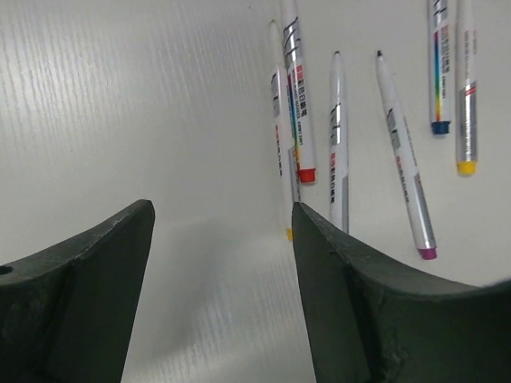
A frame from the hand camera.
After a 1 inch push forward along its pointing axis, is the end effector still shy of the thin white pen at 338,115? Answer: Yes.
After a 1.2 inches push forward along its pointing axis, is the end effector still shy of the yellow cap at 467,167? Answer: Yes.
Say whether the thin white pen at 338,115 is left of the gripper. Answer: No.
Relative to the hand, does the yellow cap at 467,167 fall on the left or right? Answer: Right.
